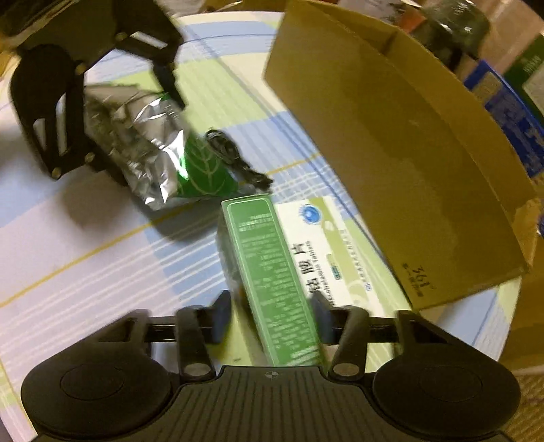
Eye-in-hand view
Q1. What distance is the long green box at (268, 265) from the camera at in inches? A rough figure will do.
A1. 5 inches

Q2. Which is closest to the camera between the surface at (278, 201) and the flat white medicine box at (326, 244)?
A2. the flat white medicine box at (326, 244)

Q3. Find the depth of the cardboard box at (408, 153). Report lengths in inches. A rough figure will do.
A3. 6 inches

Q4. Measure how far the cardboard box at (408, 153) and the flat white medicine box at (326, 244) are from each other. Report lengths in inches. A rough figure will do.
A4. 4 inches

